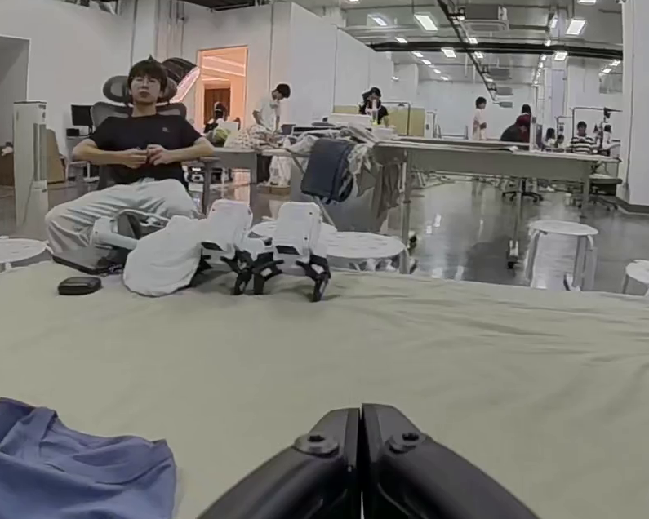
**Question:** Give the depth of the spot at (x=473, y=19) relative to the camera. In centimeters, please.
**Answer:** 654.1 centimeters

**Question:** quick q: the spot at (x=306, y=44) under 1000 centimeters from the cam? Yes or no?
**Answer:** yes

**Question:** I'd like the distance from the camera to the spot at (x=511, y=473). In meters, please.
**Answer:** 0.398 meters

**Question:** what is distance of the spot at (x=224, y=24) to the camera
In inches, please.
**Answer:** 276.5 inches

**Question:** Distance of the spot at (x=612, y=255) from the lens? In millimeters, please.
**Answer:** 3242 millimeters

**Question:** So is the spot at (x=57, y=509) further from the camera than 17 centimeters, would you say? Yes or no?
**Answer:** yes

